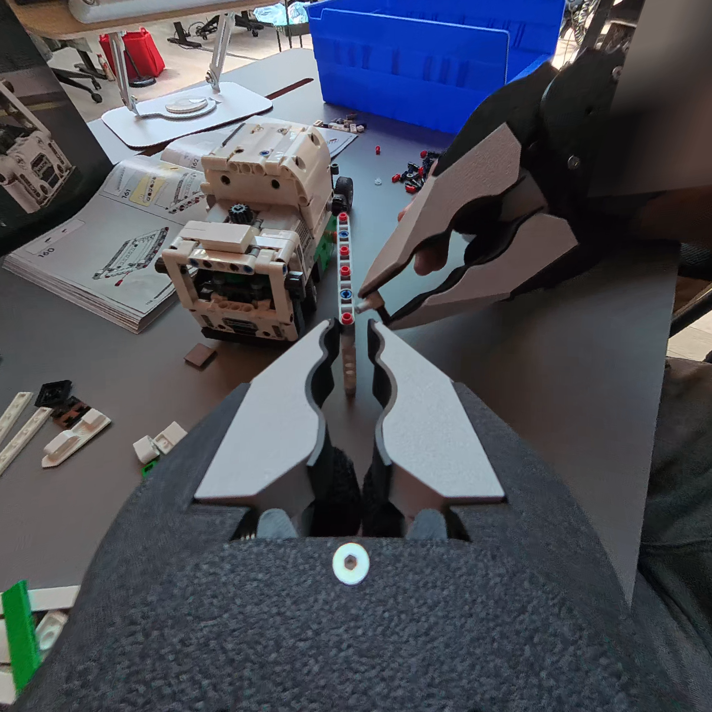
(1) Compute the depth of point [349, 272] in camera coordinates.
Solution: Its depth is about 14.8 centimeters.
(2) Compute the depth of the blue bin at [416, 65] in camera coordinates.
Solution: Its depth is about 37.0 centimeters.
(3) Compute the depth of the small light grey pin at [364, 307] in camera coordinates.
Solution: Its depth is about 15.1 centimeters.
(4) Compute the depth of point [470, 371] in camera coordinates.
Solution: Its depth is about 20.6 centimeters.
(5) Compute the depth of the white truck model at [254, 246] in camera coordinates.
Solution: Its depth is about 16.8 centimeters.
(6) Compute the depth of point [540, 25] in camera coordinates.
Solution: Its depth is about 41.8 centimeters.
